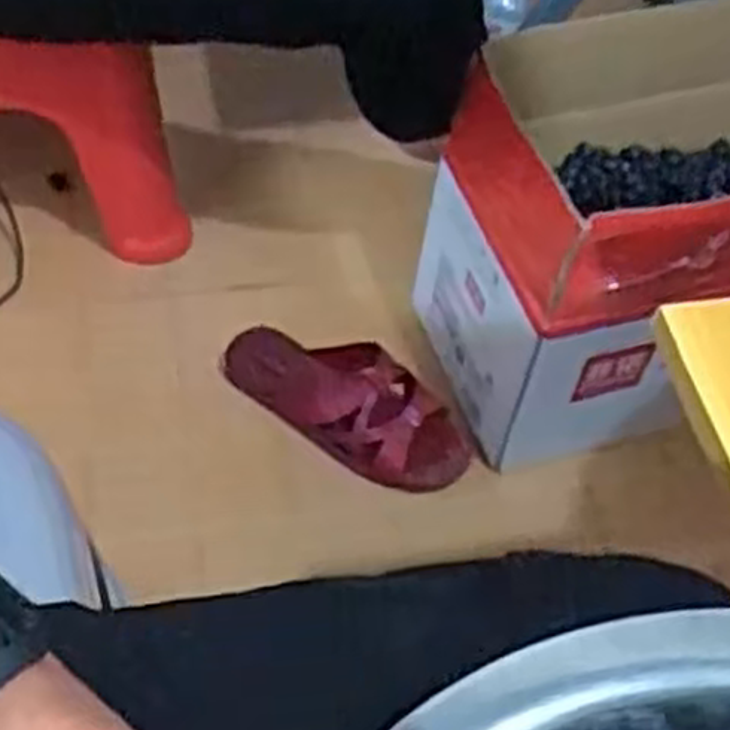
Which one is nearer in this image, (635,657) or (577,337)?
(635,657)

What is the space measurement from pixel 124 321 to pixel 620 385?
1.469 ft

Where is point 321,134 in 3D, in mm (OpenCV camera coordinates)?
(-49, -256, 1261)

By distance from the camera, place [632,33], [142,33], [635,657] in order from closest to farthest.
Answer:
[635,657]
[142,33]
[632,33]

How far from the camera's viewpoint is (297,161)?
3.884 ft

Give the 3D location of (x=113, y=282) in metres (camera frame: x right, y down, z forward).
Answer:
(-0.240, -0.079, 1.084)

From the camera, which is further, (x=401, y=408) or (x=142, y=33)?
(x=401, y=408)

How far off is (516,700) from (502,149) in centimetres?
58.2

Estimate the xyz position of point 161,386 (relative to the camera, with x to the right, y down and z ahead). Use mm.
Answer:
(-182, 19, 1021)

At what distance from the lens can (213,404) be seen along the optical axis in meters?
1.012

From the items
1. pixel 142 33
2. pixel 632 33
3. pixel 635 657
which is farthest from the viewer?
pixel 632 33

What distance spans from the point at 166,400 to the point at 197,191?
0.834 ft

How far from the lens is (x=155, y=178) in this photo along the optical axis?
101.1 cm

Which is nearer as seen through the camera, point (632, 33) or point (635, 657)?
point (635, 657)

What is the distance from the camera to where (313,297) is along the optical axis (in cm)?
113.8

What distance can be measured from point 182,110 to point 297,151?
0.137m

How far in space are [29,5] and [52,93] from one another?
9.8 centimetres

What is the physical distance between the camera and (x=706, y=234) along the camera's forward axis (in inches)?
32.68

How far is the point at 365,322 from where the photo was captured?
3.724 ft

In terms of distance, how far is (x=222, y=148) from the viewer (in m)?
1.185

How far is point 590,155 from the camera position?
3.289ft

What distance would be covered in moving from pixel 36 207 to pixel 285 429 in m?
0.369

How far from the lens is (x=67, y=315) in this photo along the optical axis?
1055 mm
